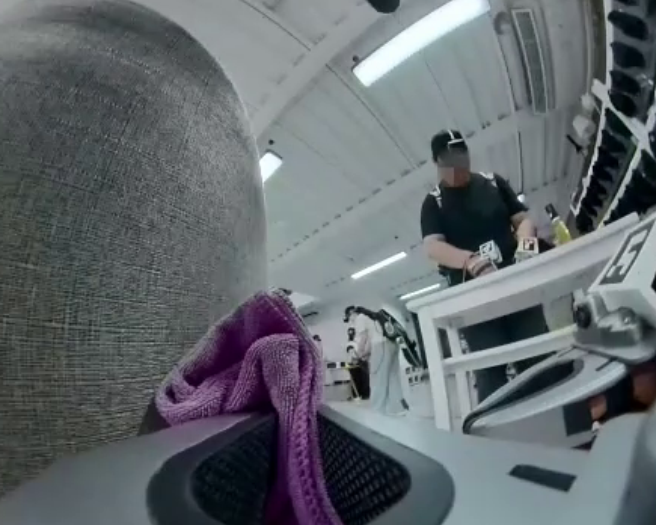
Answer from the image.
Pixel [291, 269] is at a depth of 200.0 in.
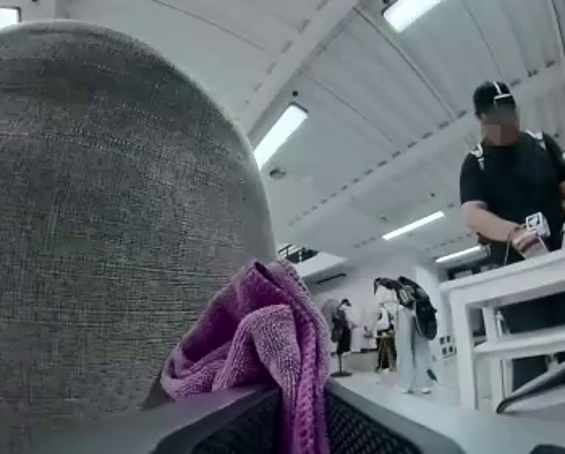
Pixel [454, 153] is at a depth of 115.8 in.
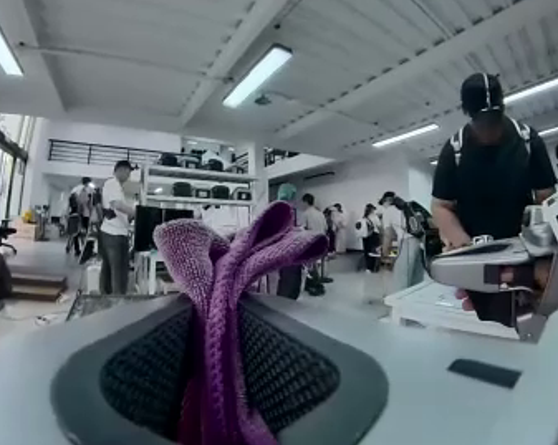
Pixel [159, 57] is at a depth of 82.5 in.
